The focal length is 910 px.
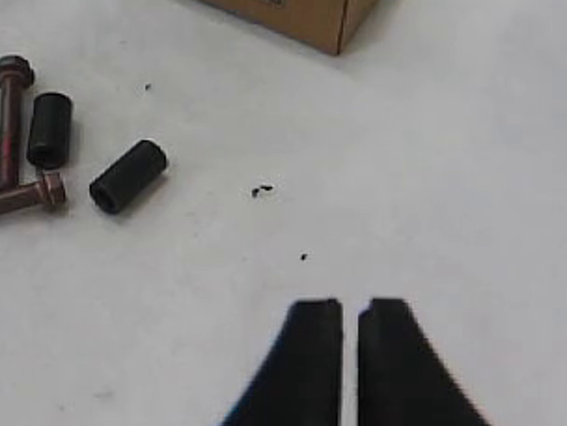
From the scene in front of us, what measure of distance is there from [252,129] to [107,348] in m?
0.130

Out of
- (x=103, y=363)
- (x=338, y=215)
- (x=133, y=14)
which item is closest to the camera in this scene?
(x=103, y=363)

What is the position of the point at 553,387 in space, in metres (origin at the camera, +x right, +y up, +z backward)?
(0.111, -0.071, -0.377)

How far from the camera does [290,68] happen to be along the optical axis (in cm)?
47.3

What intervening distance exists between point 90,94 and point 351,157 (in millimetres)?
131

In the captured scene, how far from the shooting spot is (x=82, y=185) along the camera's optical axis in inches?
16.36

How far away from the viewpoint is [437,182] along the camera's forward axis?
0.437 m

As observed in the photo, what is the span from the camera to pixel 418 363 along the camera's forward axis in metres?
0.098

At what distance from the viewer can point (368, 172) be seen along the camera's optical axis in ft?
1.430

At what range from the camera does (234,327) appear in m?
0.380

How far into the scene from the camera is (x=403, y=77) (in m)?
0.478

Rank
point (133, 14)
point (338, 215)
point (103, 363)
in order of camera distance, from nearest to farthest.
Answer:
point (103, 363)
point (338, 215)
point (133, 14)

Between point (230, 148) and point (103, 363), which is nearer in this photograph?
point (103, 363)

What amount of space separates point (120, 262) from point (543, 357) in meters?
0.182

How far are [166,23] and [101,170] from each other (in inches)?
4.13

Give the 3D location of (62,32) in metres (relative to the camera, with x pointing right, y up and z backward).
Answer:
(-0.113, 0.093, -0.472)

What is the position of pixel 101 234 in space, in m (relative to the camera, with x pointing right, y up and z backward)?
(-0.077, -0.009, -0.401)

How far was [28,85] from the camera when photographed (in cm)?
44.5

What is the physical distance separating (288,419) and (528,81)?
42.8cm

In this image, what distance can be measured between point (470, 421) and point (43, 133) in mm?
351

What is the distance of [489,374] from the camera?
14.87 inches

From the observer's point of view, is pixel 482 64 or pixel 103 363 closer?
pixel 103 363
